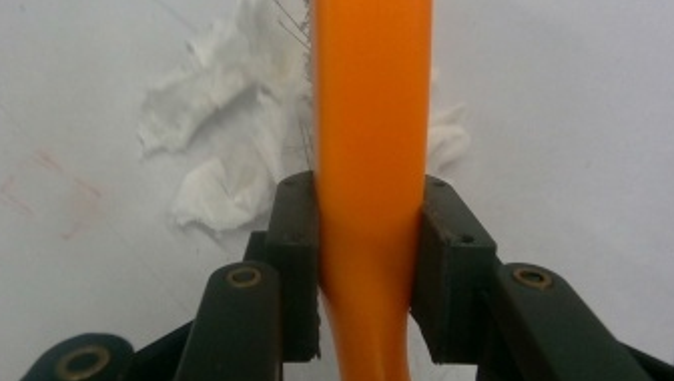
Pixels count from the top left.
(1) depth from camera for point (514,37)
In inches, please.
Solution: 7.8 inches
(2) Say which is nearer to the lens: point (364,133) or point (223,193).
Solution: point (364,133)
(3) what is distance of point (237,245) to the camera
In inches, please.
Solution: 6.9 inches
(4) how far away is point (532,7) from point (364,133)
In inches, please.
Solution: 6.4 inches
